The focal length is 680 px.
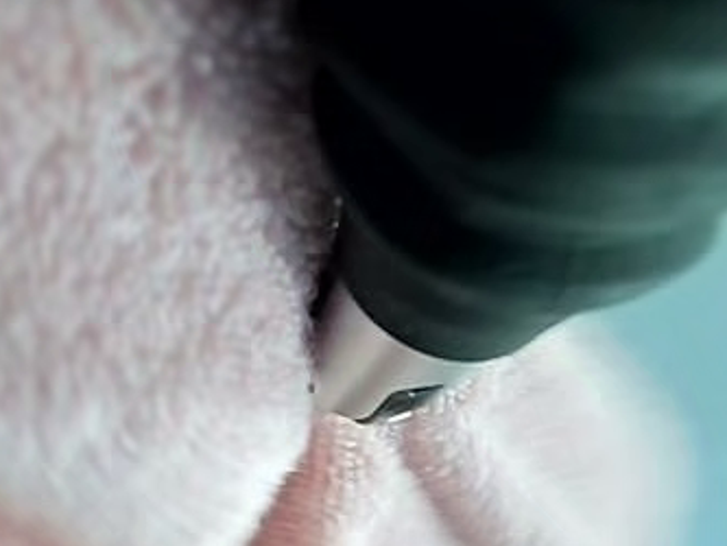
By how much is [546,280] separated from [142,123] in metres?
0.04

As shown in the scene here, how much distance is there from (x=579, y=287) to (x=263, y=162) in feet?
0.12

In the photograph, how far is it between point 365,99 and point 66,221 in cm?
3.3

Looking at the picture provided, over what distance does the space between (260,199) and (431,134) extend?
0.02 meters

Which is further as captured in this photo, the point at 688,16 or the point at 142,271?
the point at 142,271

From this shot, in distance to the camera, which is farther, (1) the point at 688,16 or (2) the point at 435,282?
(2) the point at 435,282

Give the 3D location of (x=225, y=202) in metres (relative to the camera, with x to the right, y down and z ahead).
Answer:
(-0.016, -0.008, 0.077)

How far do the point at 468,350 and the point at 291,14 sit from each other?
0.133 feet

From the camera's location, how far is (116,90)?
67 mm

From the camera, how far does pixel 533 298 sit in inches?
2.90

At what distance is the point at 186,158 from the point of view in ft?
0.24

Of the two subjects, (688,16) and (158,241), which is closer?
(688,16)

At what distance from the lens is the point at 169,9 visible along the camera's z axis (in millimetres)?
68

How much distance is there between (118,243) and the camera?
0.07m

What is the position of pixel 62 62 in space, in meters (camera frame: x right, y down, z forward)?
(-0.029, -0.020, 0.063)

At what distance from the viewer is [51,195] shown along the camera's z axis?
6.7 cm

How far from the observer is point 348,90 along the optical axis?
0.07 meters

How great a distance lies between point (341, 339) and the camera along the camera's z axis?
0.258 feet

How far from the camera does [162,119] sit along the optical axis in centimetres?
7.1

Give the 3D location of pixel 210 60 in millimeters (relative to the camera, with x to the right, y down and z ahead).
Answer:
(-16, -22, 72)

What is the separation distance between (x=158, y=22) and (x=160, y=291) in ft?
0.09
